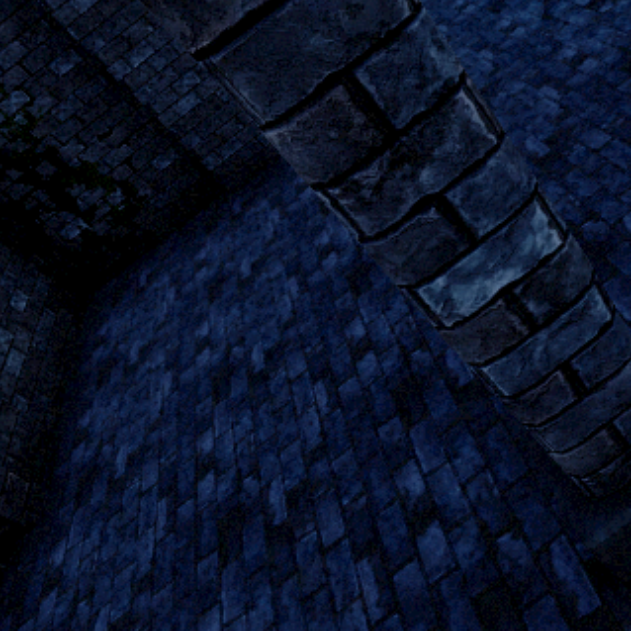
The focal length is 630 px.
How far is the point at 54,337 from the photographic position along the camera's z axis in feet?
27.1

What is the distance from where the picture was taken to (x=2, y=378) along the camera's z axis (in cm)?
720

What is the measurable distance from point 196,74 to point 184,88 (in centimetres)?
22

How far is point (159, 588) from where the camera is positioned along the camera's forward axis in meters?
4.83

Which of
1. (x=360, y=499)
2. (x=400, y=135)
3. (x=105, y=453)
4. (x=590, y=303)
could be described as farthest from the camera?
(x=105, y=453)

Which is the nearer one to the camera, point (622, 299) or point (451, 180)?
point (451, 180)

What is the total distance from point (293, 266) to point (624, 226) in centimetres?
332

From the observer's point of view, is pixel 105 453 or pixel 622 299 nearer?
pixel 622 299

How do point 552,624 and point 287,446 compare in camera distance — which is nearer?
point 552,624

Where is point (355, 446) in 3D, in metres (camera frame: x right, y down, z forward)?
(0.30, 0.83, 4.37)

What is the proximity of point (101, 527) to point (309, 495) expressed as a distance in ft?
7.04

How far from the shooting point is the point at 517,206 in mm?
1649

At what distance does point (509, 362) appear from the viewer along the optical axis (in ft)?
6.47

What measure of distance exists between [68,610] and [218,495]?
4.51ft

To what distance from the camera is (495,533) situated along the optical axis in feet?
11.0

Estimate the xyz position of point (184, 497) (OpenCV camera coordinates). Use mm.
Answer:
(-906, 1304, 5245)

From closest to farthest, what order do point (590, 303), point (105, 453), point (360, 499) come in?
point (590, 303), point (360, 499), point (105, 453)

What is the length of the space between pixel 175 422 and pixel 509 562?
3499 mm

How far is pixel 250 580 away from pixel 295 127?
11.6ft

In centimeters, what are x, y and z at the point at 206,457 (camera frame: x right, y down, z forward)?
(-78, 105, 537)

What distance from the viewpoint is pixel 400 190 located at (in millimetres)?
1564

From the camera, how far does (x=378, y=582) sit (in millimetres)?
3668

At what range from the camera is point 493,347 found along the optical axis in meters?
1.92
